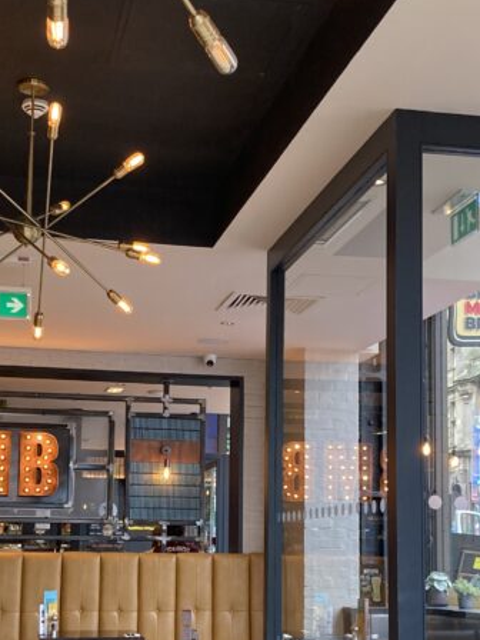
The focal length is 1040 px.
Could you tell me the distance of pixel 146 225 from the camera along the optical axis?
6.38 meters

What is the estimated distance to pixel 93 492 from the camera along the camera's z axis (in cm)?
945

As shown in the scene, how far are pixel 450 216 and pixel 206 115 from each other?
156 cm

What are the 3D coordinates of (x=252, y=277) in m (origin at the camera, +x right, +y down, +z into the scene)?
(0.08, -0.28, 7.16)

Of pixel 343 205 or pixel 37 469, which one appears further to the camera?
pixel 37 469

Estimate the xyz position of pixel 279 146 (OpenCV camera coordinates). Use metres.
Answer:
(0.18, -0.81, 5.04)

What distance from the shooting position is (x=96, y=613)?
27.8 feet

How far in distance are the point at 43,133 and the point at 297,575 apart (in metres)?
2.78

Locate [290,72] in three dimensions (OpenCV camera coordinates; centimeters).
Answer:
(23, -113, 495)

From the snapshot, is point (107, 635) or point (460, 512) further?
point (107, 635)

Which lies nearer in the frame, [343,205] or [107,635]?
[343,205]

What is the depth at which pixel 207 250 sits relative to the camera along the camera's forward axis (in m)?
6.50

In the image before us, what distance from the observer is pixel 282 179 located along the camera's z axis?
17.3 feet

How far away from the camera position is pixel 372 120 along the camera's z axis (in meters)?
4.52

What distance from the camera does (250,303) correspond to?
25.8ft

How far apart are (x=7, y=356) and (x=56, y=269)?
15.0 feet

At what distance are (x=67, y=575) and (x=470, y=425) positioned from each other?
4.76 metres

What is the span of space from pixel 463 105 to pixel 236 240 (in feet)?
7.03

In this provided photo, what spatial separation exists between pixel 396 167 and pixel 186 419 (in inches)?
226

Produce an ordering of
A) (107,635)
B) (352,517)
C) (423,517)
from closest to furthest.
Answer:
(423,517)
(352,517)
(107,635)

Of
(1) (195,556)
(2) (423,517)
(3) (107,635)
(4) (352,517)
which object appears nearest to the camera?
(2) (423,517)

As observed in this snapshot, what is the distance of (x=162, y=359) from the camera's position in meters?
10.1

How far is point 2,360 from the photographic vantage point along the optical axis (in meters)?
9.87
